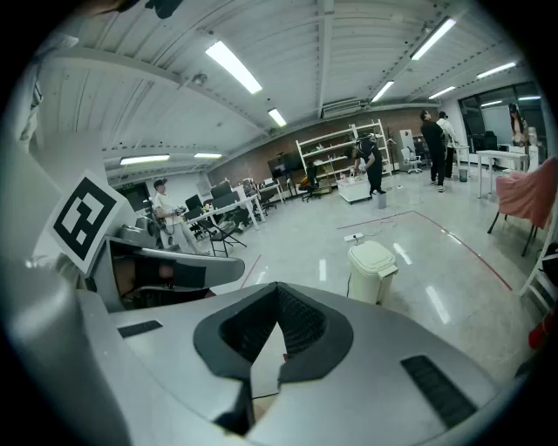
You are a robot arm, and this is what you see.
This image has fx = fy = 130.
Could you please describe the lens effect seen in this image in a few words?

Wide fisheye distortion with dark corners

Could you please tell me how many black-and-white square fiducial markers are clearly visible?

One marker

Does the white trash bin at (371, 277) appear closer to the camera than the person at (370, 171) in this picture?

Yes.

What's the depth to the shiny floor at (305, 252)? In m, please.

Roughly 1.59 m.

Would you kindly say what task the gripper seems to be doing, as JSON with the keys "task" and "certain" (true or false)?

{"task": "unclear; the gripper is in a workshop-like room with nothing obviously being handled", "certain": false}

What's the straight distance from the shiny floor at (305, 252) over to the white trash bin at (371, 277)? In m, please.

Roughly 1.04 m.

